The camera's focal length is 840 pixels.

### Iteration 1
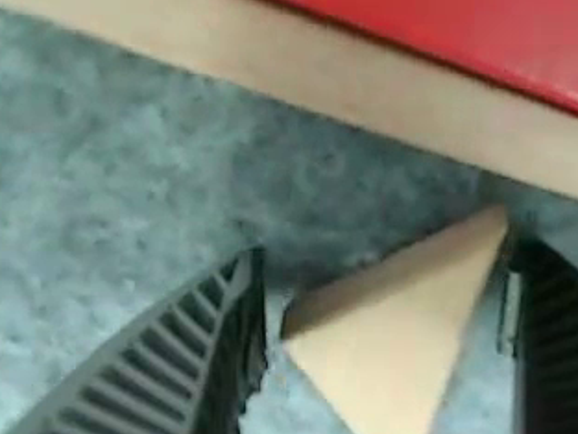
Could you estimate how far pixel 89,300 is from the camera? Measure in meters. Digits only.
0.131
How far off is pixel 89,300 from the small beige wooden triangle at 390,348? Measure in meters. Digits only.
0.046
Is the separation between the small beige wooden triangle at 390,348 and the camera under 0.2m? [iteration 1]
Yes
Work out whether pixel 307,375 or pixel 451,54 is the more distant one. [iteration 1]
pixel 307,375

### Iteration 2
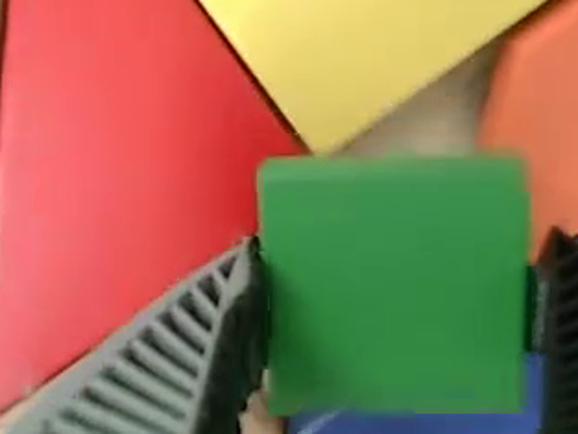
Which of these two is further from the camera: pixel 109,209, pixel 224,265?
pixel 109,209
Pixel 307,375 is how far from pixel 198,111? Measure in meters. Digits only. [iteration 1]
0.044
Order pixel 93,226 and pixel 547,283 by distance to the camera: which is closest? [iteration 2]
pixel 547,283
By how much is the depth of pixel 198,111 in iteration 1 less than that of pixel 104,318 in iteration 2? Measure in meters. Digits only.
0.033
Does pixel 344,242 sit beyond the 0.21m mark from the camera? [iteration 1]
No
